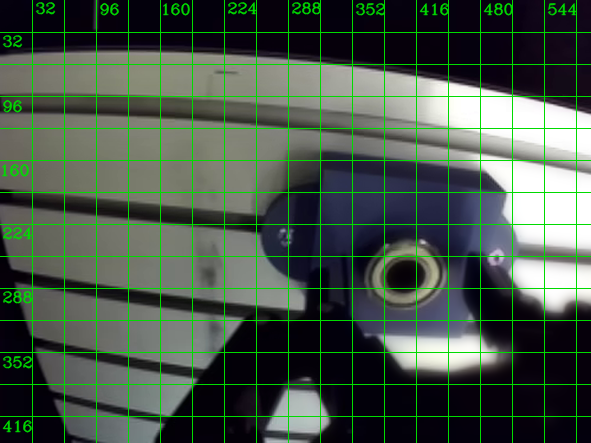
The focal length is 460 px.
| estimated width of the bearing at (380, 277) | 3.0 cm. |
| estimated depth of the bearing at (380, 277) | 17.8 cm. |
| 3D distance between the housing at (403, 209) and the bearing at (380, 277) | 2.8 cm. |
